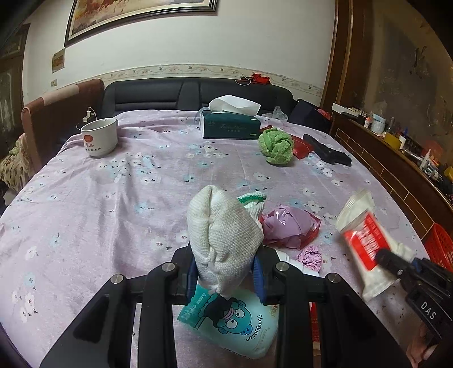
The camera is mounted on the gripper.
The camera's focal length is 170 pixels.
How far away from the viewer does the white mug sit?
26.9 centimetres
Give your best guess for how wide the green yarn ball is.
7.3 centimetres
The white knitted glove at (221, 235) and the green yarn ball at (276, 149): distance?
28.5 centimetres
